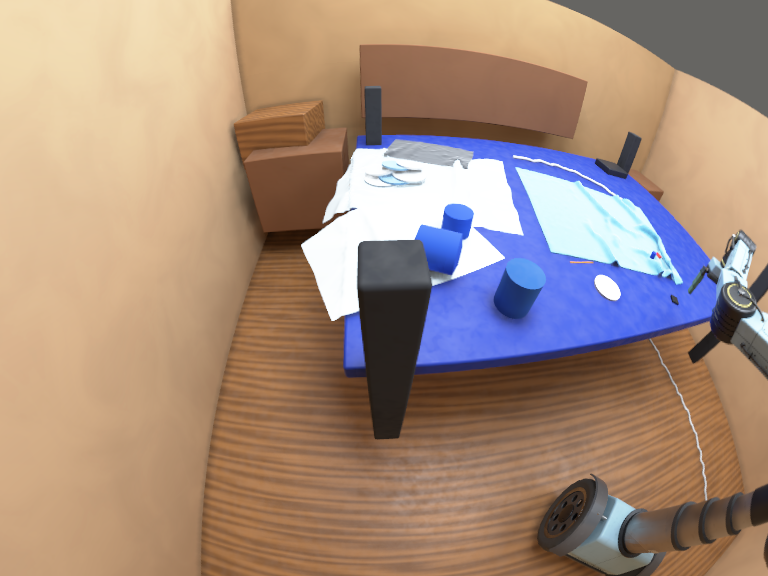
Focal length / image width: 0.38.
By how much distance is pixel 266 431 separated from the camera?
45.08 inches

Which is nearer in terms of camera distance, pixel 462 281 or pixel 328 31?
pixel 462 281

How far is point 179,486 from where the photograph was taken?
756 mm

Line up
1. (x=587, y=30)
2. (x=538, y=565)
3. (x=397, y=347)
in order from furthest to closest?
(x=587, y=30), (x=538, y=565), (x=397, y=347)

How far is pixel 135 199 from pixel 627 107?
314.0 cm

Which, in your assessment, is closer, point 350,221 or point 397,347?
point 397,347

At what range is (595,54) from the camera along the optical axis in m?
1.17

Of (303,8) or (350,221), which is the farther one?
(303,8)

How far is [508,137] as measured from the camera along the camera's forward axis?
1760 millimetres

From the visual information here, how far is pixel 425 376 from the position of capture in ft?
4.44

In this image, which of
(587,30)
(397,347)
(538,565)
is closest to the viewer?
(397,347)

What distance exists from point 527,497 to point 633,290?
95.3 cm

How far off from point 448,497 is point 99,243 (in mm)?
1550

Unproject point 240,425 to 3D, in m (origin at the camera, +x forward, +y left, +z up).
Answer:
(1.151, 0.682, -0.653)

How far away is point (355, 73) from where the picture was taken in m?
1.43

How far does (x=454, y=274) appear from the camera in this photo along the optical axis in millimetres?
729

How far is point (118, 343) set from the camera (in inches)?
24.66

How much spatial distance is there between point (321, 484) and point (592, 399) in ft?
4.67

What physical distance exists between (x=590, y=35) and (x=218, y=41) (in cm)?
236.0

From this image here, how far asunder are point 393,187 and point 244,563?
1.67 metres

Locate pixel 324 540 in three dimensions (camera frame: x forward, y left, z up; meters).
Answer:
(0.832, 0.239, -1.013)

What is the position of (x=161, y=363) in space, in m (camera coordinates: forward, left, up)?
(0.840, 0.839, -0.285)

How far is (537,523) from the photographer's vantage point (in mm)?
830
